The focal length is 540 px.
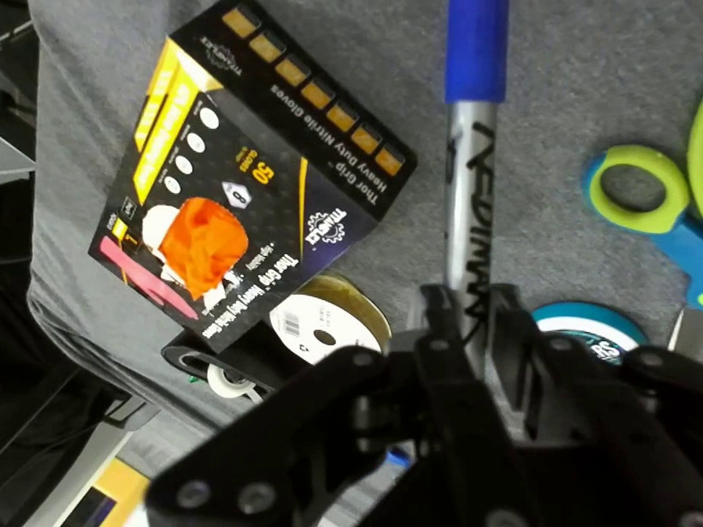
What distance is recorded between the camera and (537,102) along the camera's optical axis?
253 millimetres

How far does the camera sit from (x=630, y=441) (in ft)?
0.283

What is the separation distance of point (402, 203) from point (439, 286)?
0.174 m

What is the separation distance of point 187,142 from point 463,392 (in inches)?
9.36

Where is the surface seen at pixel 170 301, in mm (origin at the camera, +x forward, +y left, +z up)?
(411, 136, -28)

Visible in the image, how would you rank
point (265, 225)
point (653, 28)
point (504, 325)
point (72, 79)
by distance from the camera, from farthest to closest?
point (72, 79) → point (265, 225) → point (653, 28) → point (504, 325)

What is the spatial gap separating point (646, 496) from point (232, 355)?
41.9cm

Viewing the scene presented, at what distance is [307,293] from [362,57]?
0.622 ft

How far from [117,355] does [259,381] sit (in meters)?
0.309

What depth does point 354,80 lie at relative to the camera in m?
0.291

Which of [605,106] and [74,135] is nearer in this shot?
[605,106]

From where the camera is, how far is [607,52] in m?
0.226

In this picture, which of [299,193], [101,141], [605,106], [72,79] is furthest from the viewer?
[101,141]

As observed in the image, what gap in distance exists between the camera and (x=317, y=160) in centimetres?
26.9

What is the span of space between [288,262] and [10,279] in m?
0.779

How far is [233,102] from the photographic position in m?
0.262

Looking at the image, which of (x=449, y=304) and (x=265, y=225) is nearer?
(x=449, y=304)

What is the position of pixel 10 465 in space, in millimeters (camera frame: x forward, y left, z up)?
(1114, 686, -408)

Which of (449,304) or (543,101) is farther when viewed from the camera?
(543,101)

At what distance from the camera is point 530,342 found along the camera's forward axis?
0.130 meters

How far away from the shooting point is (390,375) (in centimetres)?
12.0

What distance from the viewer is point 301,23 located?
0.282m

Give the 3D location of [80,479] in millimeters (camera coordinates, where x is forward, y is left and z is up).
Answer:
(1259, 619, -497)
